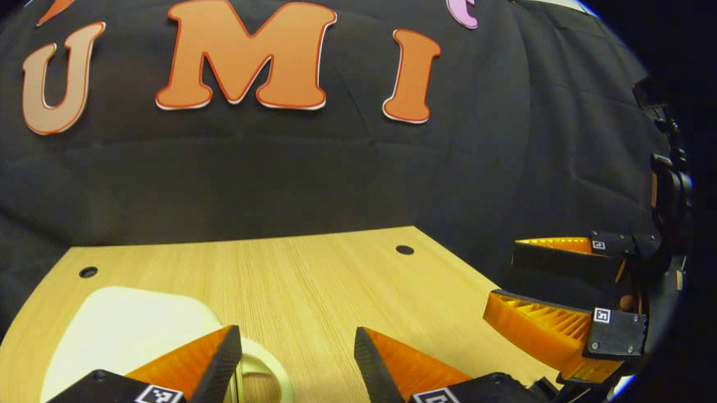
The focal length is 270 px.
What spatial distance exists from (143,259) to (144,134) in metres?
0.367

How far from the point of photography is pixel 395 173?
72.8 centimetres

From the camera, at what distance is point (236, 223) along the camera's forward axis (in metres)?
0.627

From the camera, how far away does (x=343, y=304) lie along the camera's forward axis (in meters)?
0.484

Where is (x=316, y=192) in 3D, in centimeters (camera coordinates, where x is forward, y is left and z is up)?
(67.8, 11.1, 2.9)

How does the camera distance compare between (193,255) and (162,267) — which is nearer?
(162,267)

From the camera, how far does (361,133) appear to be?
0.646m

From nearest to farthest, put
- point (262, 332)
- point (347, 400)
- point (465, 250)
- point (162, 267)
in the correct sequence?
point (347, 400) → point (262, 332) → point (162, 267) → point (465, 250)

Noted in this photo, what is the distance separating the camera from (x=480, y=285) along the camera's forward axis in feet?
1.928

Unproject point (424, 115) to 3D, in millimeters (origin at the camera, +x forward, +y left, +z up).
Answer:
(683, -194, 272)

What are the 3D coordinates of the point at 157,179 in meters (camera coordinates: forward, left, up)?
(0.474, 0.459, 0.072)

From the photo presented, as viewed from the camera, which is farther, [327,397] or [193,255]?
[193,255]

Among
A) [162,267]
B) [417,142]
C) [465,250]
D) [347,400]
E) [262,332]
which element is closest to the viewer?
[347,400]

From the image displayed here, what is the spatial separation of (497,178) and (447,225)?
279mm

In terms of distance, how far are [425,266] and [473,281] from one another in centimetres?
14.2

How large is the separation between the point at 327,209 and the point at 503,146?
0.693 m

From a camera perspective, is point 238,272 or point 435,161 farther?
point 435,161

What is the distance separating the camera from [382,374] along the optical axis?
0.294ft

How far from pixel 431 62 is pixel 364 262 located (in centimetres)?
64.8

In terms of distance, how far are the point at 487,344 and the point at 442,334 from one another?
106 millimetres

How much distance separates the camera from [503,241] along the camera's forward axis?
78.2 cm

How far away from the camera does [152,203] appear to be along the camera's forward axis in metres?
0.494

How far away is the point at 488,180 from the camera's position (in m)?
0.871
